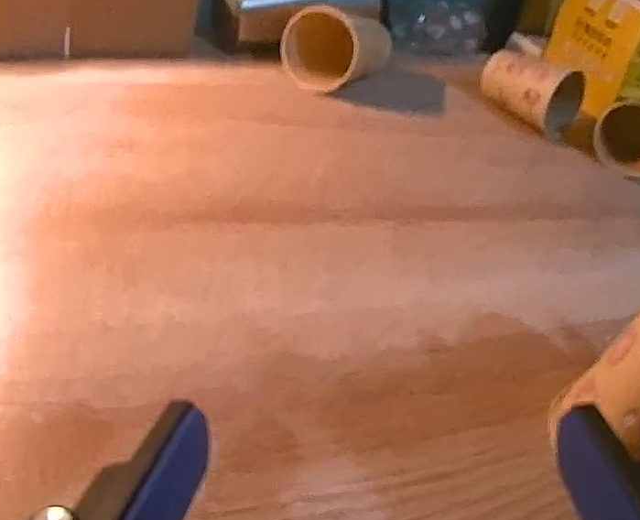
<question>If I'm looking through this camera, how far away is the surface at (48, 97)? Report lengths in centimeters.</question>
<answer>Approximately 35.9 cm</answer>
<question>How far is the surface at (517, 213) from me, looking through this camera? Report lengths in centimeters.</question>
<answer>Approximately 36.2 cm</answer>
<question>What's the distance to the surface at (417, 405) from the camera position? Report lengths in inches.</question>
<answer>Approximately 8.8 in</answer>
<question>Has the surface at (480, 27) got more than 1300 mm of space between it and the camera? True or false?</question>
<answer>False</answer>
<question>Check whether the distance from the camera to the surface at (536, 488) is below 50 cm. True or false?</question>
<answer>True</answer>
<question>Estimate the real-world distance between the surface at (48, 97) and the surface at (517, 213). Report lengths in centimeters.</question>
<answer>Approximately 34.1 cm</answer>
